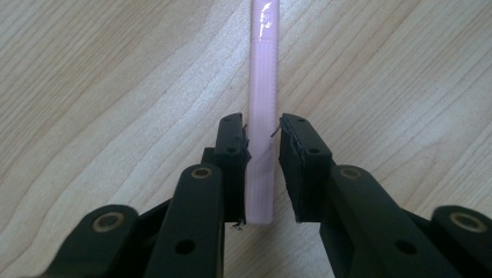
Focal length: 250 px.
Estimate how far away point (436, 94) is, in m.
0.13
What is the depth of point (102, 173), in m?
0.12
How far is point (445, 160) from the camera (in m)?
0.13
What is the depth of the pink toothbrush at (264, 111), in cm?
11.5
